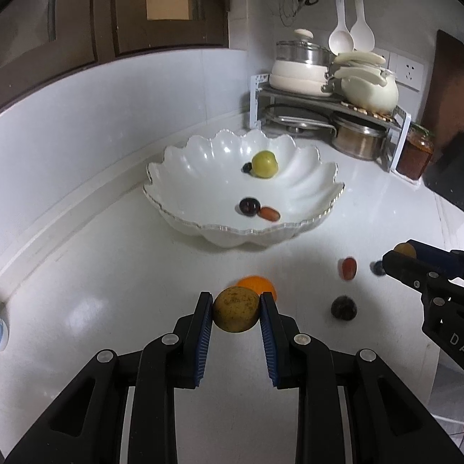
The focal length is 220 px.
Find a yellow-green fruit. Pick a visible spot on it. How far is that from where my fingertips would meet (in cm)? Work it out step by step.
Where the fingertips would meet: pixel (235, 299), depth: about 13.1 cm
Yellow-green fruit: pixel (264, 163), depth: about 34.9 cm
Forward = object depth - fingertip depth = 34.9 - 13.1 = 21.8 cm
Right of the fingertips: about 4.9 cm
Down from the fingertips: about -16.6 cm
Straight-line distance = sqrt(forward^2 + right^2 + down^2) = sqrt(21.8^2 + 4.9^2 + (-16.6)^2) = 27.8 cm
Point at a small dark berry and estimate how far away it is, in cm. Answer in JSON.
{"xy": [246, 167], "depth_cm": 38.3}
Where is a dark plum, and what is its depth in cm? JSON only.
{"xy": [249, 206], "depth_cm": 29.4}
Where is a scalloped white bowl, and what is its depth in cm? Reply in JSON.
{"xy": [174, 200], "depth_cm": 30.8}
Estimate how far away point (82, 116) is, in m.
0.238
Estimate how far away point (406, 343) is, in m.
0.178
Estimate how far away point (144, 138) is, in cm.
36.7
